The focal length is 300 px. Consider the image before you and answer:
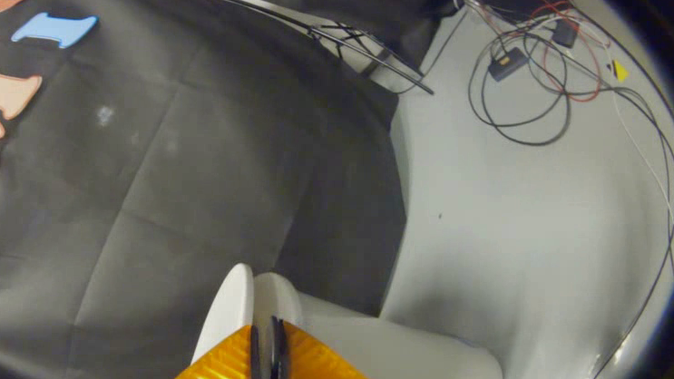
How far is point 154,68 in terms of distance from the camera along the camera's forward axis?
56.7 centimetres

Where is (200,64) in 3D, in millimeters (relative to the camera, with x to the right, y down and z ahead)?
(-312, -364, 618)

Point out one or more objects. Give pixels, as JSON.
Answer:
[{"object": "white toilet lid", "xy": [229, 300]}]

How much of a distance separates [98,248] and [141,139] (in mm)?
296

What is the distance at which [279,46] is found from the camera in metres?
0.783

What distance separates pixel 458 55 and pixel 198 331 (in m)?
1.053

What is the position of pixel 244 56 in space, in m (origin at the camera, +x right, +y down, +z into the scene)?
(-0.220, -0.411, 0.691)

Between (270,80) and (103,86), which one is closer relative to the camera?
(103,86)

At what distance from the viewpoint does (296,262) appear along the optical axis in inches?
25.89

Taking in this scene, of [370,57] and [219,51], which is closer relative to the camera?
[219,51]

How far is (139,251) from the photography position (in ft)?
1.652

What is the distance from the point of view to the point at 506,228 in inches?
19.99

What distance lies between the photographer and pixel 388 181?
84.9 cm

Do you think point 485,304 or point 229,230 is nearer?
point 485,304

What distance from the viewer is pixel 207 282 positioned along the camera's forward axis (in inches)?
22.12

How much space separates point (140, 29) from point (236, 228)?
667mm

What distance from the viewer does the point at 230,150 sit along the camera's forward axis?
2.053 feet

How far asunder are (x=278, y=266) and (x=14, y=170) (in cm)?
70.0
